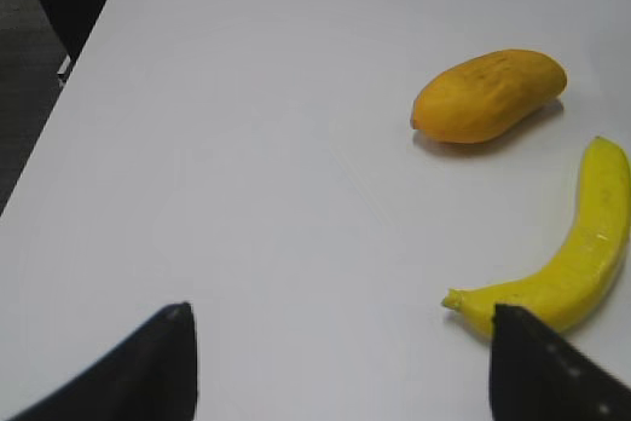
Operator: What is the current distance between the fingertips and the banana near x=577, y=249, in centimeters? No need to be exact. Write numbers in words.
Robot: twenty-seven centimetres
